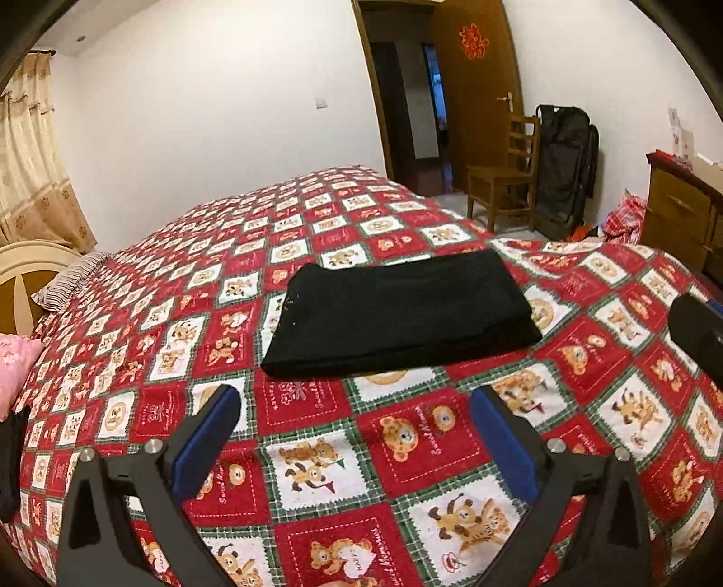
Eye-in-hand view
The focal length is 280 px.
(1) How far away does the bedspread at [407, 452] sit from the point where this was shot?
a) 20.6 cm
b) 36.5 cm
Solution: a)
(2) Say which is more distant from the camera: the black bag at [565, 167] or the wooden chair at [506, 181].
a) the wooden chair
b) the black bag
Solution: a)
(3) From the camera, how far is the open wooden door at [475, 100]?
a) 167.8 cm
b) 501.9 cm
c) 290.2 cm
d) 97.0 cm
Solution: a)
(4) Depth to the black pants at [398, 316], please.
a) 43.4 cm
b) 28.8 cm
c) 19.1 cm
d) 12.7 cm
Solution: b)
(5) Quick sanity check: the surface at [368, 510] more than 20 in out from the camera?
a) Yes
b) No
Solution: b)
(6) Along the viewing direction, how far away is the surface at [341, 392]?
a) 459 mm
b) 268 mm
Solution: b)
